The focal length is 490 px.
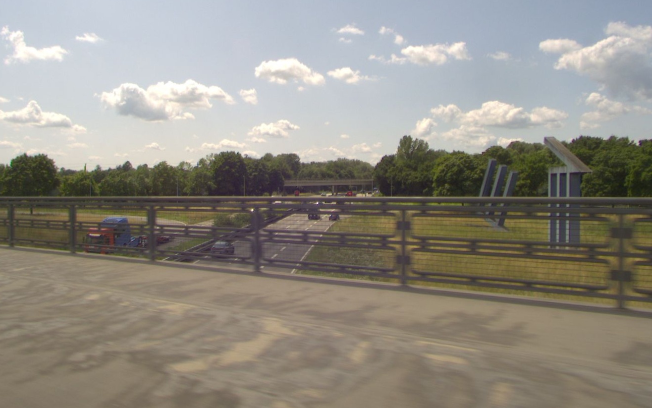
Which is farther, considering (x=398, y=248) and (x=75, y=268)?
(x=75, y=268)

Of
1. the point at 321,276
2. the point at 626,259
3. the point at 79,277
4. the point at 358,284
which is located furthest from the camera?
the point at 321,276

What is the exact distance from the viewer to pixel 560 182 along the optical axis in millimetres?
63947

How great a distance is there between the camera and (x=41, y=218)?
9.42 meters

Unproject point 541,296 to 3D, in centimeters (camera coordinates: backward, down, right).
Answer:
(-3390, 581, 1403)

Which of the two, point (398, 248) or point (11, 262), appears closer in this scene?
point (398, 248)

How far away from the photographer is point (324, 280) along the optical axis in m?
39.4

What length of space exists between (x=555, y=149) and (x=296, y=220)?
66.0 m

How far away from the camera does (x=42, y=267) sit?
23.7ft

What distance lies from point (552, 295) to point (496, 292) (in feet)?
19.1

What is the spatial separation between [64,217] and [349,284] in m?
30.5

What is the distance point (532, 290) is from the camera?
36984mm

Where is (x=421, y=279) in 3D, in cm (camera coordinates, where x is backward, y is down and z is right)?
(-3929, 566, 733)

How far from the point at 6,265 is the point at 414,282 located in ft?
115

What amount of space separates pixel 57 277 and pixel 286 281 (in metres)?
35.7

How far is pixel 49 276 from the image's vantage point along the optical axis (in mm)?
6473

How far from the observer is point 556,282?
41.0m

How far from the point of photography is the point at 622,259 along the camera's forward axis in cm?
508

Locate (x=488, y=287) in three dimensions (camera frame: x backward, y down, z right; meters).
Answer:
(-39.61, 6.17, 12.51)

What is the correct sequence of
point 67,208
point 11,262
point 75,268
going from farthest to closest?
point 67,208, point 11,262, point 75,268

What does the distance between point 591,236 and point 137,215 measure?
6591 millimetres

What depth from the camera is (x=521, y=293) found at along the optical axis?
119 ft

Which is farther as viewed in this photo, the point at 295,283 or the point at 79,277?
the point at 295,283
